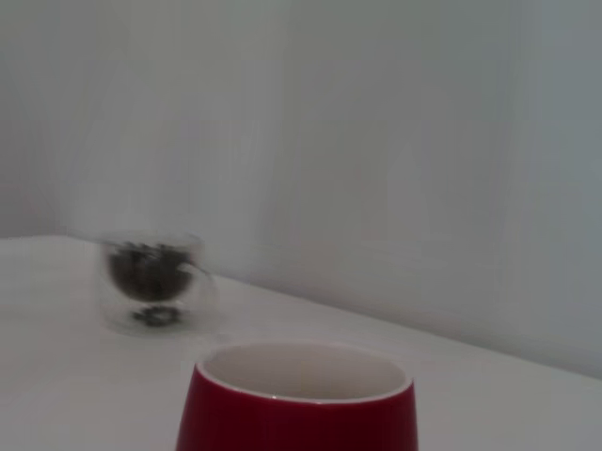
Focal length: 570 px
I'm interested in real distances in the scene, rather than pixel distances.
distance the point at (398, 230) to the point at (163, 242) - 220 mm
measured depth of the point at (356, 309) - 581 mm
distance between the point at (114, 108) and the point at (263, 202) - 263 mm
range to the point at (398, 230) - 547 mm
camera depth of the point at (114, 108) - 743 mm
